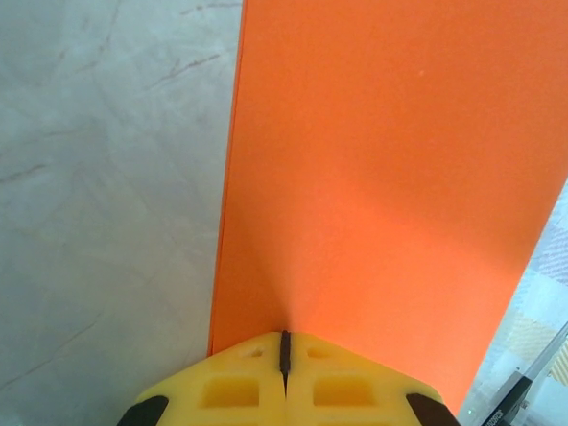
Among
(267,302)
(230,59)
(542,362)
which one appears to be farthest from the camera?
(542,362)

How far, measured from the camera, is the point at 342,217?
0.084m

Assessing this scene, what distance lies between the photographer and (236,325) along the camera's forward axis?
3.02 inches

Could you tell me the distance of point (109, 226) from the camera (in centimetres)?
5.1

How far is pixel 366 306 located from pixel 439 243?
37mm

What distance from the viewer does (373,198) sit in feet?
0.293

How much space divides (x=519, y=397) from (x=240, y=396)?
19.02 inches

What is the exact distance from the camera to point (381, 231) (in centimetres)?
9.8

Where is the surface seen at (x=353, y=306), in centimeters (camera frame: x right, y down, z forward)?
(1.9, 2.6, 10.4)

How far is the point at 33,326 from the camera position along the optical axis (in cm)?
5.0

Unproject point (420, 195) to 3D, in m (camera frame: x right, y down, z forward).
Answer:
(0.038, -0.005, 0.103)

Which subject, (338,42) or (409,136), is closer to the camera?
(338,42)

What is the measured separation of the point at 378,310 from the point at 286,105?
7.6 cm

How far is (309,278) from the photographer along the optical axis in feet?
0.280

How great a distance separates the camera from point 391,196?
94 mm

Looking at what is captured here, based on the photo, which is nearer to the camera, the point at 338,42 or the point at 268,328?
the point at 338,42

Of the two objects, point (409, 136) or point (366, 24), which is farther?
point (409, 136)

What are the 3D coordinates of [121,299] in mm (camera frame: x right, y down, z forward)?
(-25, 13, 57)

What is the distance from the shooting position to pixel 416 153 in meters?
0.094

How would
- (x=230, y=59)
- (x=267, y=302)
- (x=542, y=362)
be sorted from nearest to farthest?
(x=230, y=59), (x=267, y=302), (x=542, y=362)

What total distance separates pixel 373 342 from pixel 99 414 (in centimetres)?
8.5

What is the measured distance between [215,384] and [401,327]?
81mm

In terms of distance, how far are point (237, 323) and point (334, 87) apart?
0.162ft
